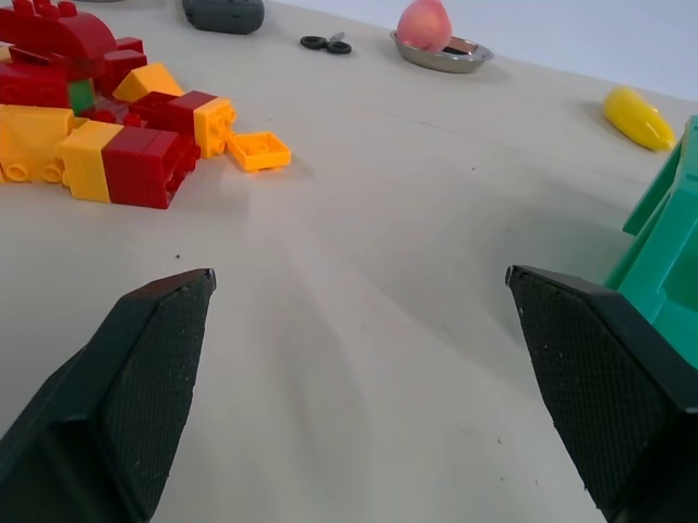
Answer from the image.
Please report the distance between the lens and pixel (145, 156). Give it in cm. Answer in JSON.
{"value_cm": 21.5}
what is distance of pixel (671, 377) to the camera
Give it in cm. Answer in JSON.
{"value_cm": 6.0}
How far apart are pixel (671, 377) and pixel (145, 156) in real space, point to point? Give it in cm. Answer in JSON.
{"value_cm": 22.4}
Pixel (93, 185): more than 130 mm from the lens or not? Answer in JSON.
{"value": true}
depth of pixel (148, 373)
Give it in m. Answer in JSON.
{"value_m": 0.068}
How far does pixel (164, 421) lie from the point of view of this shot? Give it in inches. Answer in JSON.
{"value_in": 2.9}
